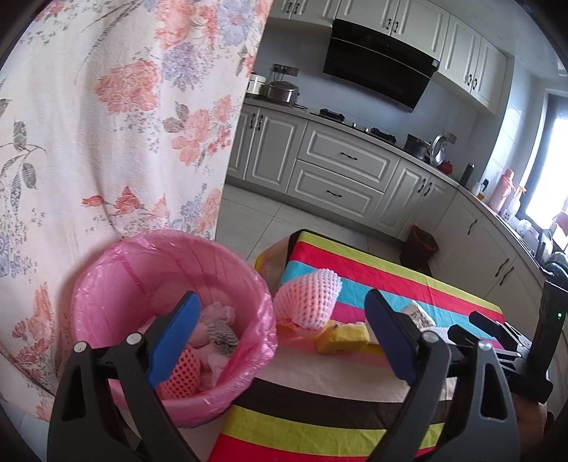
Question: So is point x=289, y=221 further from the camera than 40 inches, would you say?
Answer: yep

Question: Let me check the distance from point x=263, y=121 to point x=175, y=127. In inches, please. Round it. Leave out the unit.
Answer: 56

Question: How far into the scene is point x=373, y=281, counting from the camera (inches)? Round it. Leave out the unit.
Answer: 17

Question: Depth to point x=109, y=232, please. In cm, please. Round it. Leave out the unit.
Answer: 24

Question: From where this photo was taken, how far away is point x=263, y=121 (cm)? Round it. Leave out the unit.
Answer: 153

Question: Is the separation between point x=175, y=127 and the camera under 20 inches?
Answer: yep

